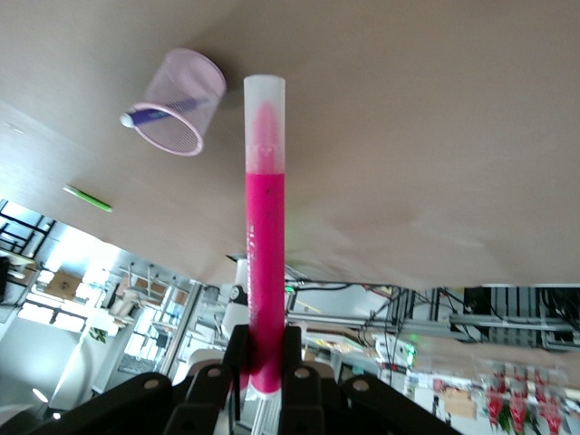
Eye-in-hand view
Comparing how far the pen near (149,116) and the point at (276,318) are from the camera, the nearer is the point at (276,318).
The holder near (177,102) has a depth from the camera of 39.8 cm.
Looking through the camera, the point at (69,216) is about 125.6 cm away.
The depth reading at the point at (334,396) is 11.2 cm.
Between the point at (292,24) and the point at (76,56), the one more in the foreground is the point at (292,24).
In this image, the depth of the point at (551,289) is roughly 128.3 cm.
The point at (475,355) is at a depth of 156.4 cm.
